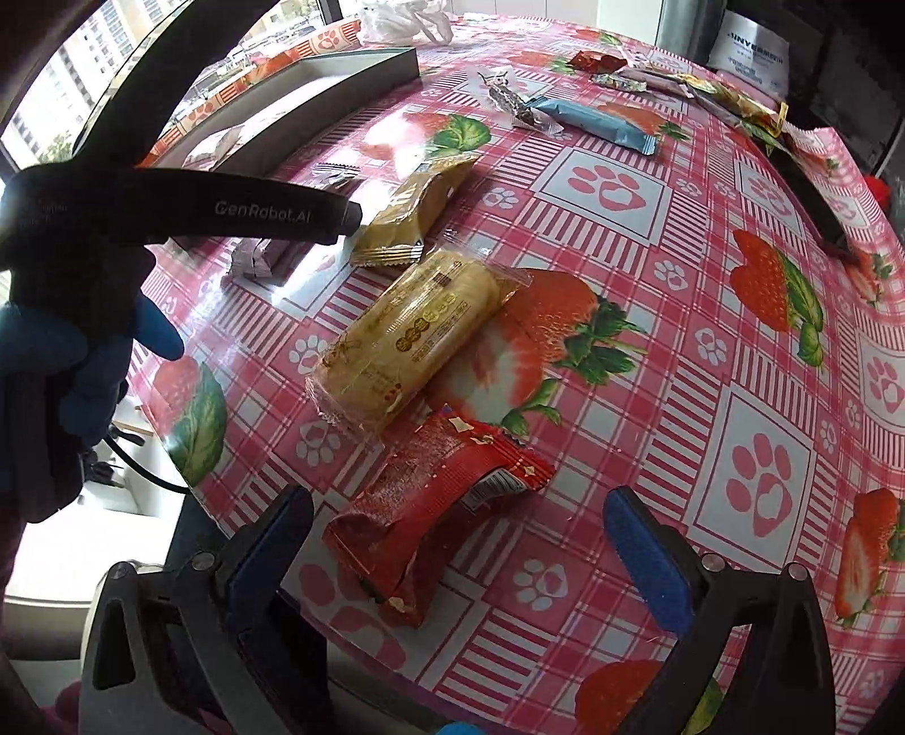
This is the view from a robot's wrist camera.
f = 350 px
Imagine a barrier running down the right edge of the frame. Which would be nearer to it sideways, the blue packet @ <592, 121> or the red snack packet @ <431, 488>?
the blue packet
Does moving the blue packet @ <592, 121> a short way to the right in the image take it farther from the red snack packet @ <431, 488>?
yes
